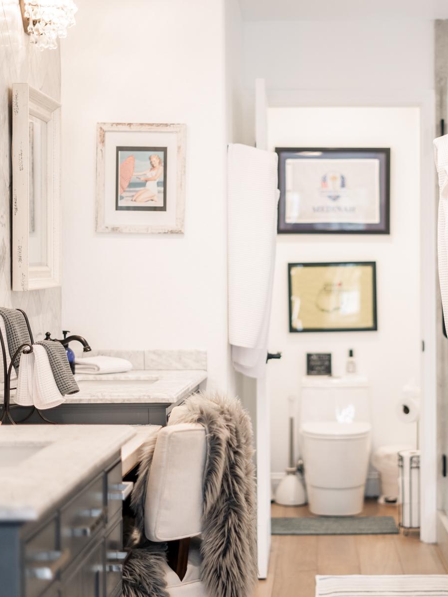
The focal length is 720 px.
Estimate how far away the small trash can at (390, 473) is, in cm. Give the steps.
Edge pixels: (399, 444), (381, 503)
True size ≈ 37.7 cm
Size in the image = √((399 - 381)² + (503 - 444)²) = 62 px
Distance from the camera = focal length × true size / size in the image = 720 × 37.7 / 62 = 437.8 cm
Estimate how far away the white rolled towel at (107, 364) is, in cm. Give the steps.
Edge pixels: (75, 364), (132, 364)
True size ≈ 21.0 cm
Size in the image = 132 - 75 = 57 px
Distance from the camera = focal length × true size / size in the image = 720 × 21.0 / 57 = 265.3 cm
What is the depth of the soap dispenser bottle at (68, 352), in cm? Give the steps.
Edge pixels: (63, 330), (74, 373)
True size ≈ 16.3 cm
Size in the image = √((74 - 63)² + (373 - 330)²) = 44 px
Distance from the camera = focal length × true size / size in the image = 720 × 16.3 / 44 = 266.7 cm
